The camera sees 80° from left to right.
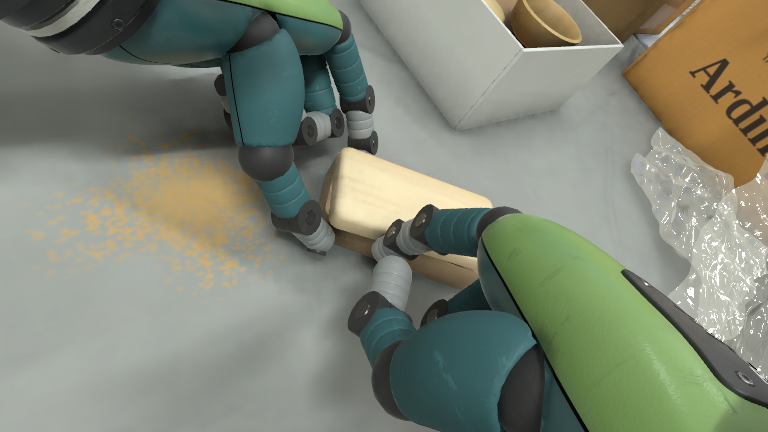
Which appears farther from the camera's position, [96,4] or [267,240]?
[267,240]

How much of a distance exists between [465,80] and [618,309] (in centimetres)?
27.7

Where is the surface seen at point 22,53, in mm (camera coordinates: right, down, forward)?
(-175, -79, 223)

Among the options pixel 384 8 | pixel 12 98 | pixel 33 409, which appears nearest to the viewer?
pixel 33 409

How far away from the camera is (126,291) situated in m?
0.187

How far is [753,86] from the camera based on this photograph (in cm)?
50.3

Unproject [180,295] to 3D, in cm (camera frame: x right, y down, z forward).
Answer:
(-8.7, 3.4, 19.6)

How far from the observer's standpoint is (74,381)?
16.3 cm

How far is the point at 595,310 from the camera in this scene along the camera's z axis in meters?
0.089

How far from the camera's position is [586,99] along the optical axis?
51.5 cm

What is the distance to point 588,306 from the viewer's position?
0.091 meters

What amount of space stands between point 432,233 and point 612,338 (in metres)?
0.094

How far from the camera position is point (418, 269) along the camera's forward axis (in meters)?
0.256

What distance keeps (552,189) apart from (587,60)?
0.114 meters

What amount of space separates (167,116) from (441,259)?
0.535ft

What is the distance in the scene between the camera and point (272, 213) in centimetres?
21.2

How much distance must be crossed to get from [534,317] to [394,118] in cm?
25.3

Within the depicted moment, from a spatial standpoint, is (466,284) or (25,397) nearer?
(25,397)

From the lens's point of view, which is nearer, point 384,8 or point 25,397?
point 25,397

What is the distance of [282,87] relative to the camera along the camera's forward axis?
0.173 metres

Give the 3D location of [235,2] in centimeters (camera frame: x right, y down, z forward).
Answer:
(-5.1, -7.3, 15.6)

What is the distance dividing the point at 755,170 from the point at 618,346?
1.877 ft

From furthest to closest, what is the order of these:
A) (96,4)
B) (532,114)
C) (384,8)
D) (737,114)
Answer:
(737,114) → (532,114) → (384,8) → (96,4)
